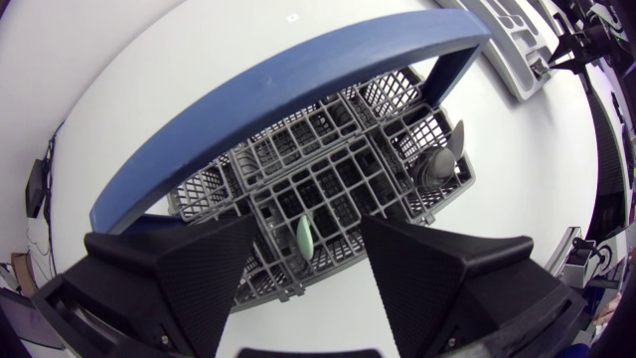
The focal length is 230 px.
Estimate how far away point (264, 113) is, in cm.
5.2
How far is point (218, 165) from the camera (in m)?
0.155
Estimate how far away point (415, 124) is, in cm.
14.6
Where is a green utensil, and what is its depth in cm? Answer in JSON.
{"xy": [305, 237], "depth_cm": 12.0}
